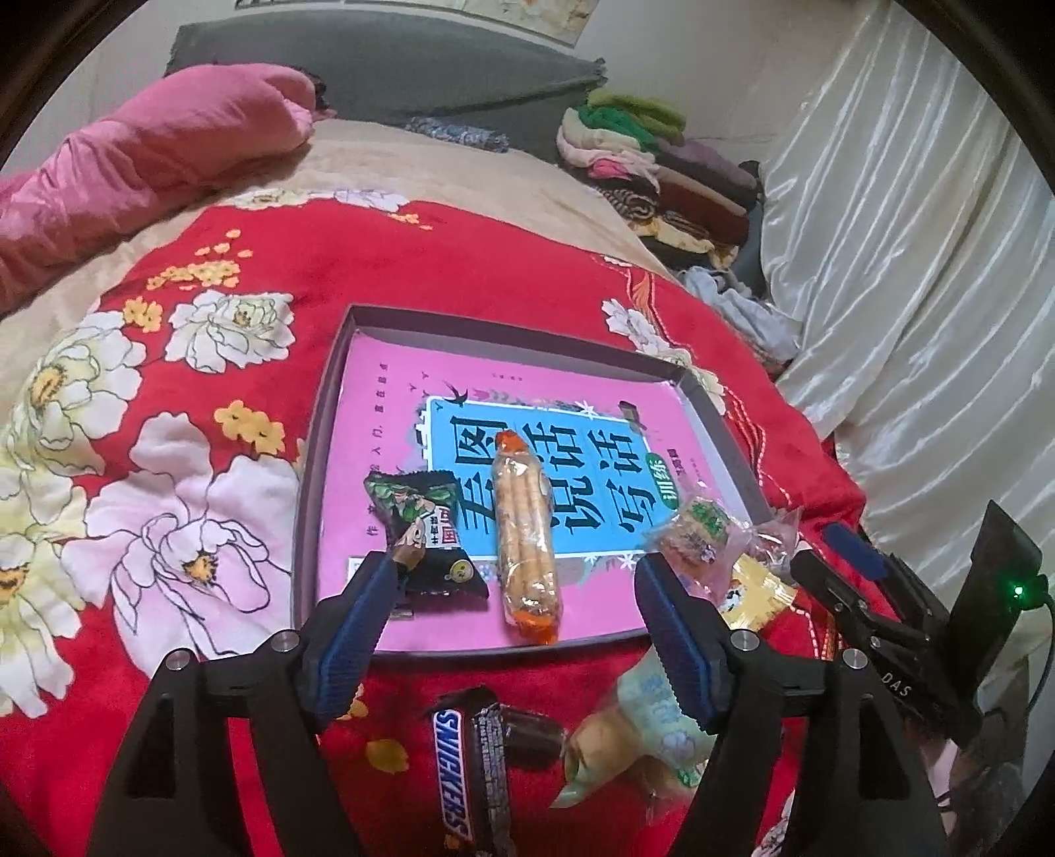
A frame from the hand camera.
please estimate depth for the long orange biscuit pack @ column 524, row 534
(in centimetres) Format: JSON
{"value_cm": 17.6}
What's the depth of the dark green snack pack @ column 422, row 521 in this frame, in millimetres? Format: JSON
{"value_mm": 172}
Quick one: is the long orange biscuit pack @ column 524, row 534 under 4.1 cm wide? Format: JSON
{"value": true}
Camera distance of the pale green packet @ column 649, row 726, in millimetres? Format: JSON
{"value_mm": 136}
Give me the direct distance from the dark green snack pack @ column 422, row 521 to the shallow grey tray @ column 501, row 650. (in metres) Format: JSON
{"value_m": 0.064}
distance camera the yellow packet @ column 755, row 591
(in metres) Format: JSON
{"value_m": 0.175}
